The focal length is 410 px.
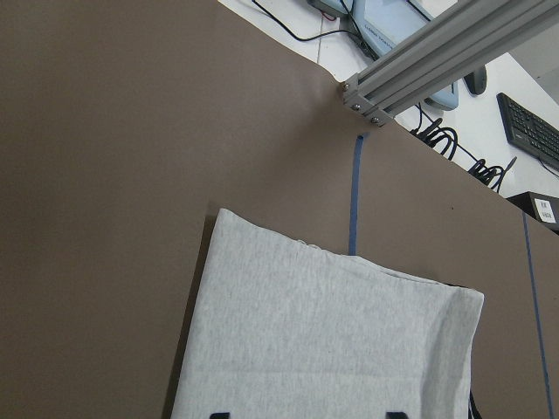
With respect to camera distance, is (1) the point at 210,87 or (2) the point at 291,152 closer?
(1) the point at 210,87

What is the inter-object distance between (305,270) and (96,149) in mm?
198

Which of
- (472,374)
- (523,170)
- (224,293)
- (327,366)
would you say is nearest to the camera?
(224,293)

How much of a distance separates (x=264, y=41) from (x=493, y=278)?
442mm

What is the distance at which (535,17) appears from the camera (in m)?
0.345

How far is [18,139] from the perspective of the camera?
0.260 meters

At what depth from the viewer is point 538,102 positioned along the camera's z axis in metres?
1.244

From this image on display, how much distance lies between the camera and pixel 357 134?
1.563ft

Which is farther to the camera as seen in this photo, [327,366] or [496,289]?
[496,289]

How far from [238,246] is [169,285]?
0.212 feet

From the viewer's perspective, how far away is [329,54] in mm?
670

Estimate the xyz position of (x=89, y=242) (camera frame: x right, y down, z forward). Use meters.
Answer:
(-0.125, 0.020, 0.268)

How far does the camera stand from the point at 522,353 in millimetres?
561

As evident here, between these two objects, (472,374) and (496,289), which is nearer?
(472,374)

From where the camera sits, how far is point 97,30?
31.6 cm

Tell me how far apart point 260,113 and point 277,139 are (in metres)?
0.029

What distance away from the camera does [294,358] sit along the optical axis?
0.336m

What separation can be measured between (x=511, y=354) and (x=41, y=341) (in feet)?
1.822

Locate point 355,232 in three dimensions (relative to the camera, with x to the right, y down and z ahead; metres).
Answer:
(0.079, 0.022, 0.426)

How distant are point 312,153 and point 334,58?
0.322 m

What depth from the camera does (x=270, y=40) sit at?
43.3 centimetres

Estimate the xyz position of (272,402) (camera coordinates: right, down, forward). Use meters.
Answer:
(-0.006, 0.147, 0.312)

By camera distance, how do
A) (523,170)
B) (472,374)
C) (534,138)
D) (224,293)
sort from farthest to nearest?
(534,138), (523,170), (472,374), (224,293)
